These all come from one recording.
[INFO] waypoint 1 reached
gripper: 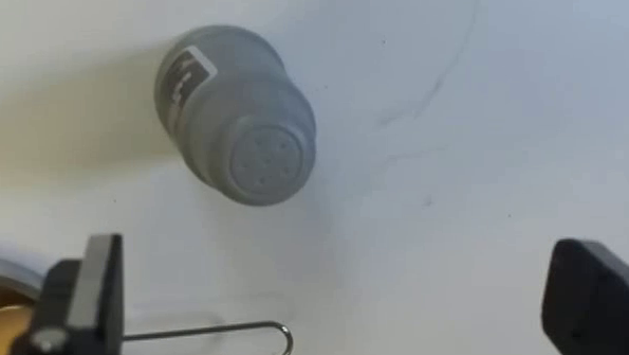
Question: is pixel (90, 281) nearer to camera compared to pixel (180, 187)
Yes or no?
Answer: yes

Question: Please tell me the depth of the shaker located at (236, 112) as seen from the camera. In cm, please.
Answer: Looks like 19.3 cm.

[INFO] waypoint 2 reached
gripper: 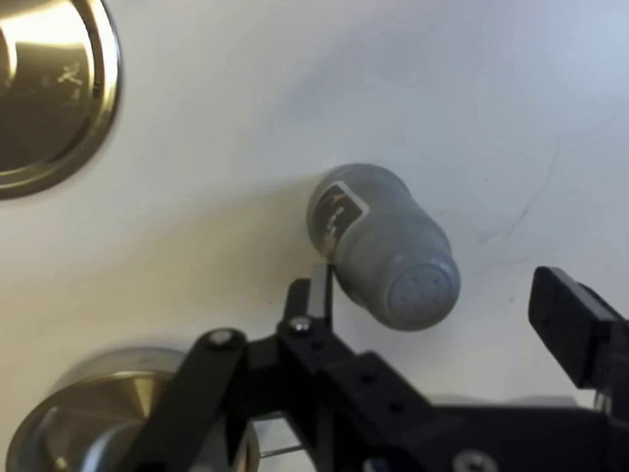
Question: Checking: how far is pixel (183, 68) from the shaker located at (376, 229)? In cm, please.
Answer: approx 9.4 cm

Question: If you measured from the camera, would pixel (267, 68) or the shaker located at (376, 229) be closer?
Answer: The shaker located at (376, 229) is nearer.

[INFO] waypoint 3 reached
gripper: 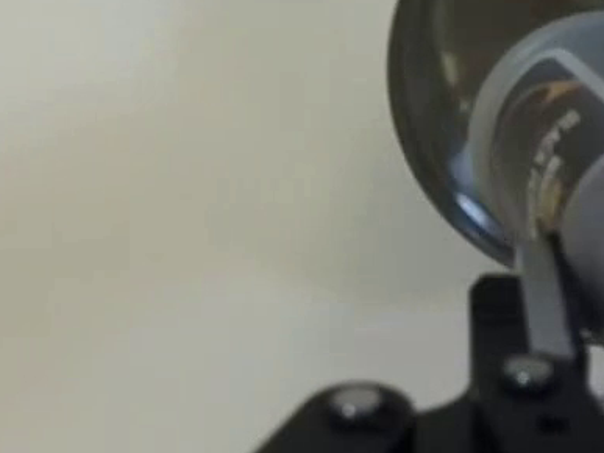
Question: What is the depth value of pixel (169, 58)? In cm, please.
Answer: I'd estimate 28.6 cm.

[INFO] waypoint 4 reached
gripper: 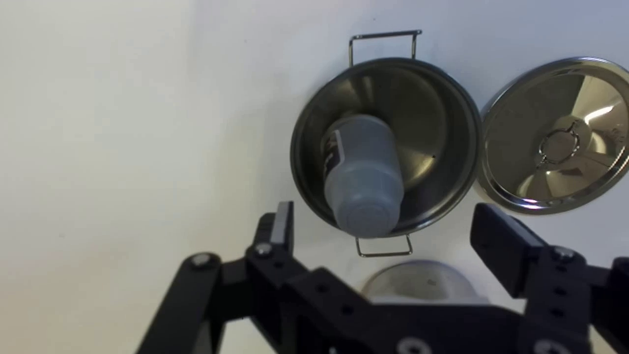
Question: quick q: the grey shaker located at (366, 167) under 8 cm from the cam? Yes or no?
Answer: no

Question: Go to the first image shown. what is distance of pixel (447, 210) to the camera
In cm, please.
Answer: 30.3 cm.

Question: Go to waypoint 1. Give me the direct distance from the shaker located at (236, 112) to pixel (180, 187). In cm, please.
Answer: Roughly 8.8 cm in a straight line.

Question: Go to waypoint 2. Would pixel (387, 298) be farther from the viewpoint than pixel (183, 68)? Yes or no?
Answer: no

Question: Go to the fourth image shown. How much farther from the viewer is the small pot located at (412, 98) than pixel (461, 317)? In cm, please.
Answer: I'd say 10.6 cm.

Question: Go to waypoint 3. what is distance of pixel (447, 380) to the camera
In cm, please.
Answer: Somewhere near 31.1 cm.

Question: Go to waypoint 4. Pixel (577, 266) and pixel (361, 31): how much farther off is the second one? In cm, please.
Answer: Approximately 9.1 cm.

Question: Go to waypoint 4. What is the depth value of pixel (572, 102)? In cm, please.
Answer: It's about 21.2 cm away.

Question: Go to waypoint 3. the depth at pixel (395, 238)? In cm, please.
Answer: Looks like 29.5 cm.

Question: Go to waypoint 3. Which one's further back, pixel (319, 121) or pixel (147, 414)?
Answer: Pixel (147, 414).

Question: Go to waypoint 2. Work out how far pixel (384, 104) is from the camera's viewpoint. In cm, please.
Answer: Roughly 18.7 cm.

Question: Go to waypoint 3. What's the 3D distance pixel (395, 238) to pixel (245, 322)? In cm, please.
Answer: Just about 4.9 cm.

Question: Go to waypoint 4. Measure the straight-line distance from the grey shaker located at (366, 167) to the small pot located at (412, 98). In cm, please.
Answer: Estimated: 5.6 cm.

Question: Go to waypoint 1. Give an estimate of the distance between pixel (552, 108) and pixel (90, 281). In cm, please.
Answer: Best guess: 21.1 cm.

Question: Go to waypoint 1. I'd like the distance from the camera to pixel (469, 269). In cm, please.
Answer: The camera is 31.6 cm from pixel (469, 269).

